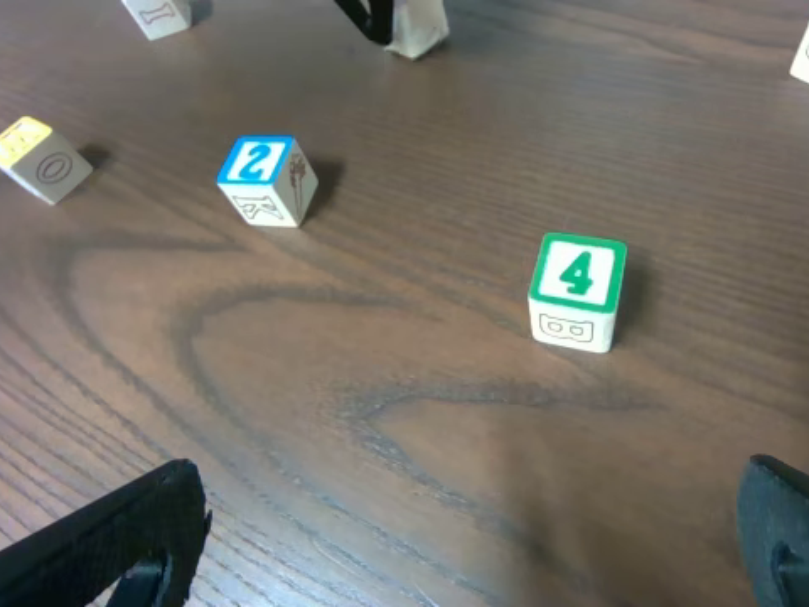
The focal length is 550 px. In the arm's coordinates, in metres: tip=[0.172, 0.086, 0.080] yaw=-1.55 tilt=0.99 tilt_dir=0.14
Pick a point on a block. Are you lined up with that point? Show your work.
Block: pixel (577, 280)
Going straight down, the gripper lands at: (512, 564)
Offset right in the picture ≈ 0.028 m
Offset up in the picture ≈ 0.084 m
Picture right, in the arm's axes = (cos(yaw), sin(yaw)) = (cos(-1.55), sin(-1.55)) = (0.021, -1.000)
Picture up, in the arm's axes = (-sin(yaw), cos(yaw)) = (1.000, 0.021)
Move = offset right × picture right + offset up × picture up = 0.028 × (0.021, -1.000) + 0.084 × (1.000, 0.021) = (0.085, -0.026) m
Target = tip + move = (0.172, 0.086) + (0.085, -0.026) = (0.257, 0.060) m
Distance to move = √(0.085² + (-0.026)²) = 0.089 m
Lined up (within 0.02 m)? 0.089 ≥ 0.02, so no
